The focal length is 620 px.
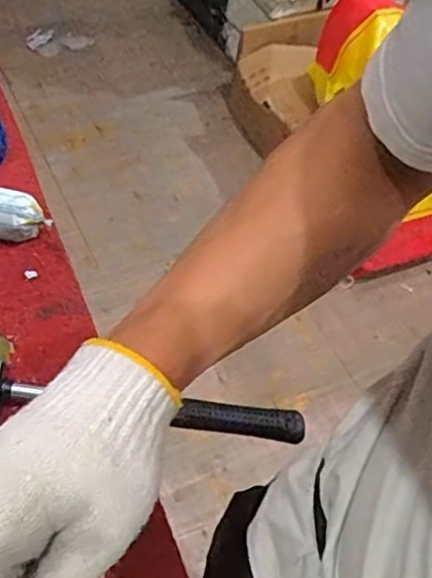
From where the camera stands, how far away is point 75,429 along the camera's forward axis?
27.6 centimetres

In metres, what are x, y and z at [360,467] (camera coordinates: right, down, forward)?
(0.080, 0.100, 0.356)

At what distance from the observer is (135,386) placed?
29.2cm

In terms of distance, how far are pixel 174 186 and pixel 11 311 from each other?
3.622ft

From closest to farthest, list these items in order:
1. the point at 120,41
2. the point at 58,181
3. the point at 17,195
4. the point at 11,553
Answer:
the point at 11,553 → the point at 17,195 → the point at 58,181 → the point at 120,41

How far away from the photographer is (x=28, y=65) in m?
1.485

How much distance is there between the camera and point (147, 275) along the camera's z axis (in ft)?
4.973

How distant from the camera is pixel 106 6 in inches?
64.62

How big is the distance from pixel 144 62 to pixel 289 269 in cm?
148.0

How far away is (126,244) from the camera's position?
1516 millimetres

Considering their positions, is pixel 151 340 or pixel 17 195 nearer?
pixel 151 340

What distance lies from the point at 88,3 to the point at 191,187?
1.830ft

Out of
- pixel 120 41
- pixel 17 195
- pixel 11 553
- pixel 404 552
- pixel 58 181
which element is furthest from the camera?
pixel 120 41

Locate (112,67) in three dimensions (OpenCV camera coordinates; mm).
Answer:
(-279, -590, 1634)

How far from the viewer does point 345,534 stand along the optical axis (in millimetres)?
350

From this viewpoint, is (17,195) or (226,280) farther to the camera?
(17,195)

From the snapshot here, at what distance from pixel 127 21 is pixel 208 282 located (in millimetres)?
1544

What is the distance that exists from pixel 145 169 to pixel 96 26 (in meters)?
0.406

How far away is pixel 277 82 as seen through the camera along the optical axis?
5.234ft

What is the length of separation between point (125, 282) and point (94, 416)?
47.90 inches

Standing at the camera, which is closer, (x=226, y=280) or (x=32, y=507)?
(x=32, y=507)

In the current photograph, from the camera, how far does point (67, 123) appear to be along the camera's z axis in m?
1.526

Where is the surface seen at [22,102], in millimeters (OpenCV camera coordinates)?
(-470, -452, 1456)
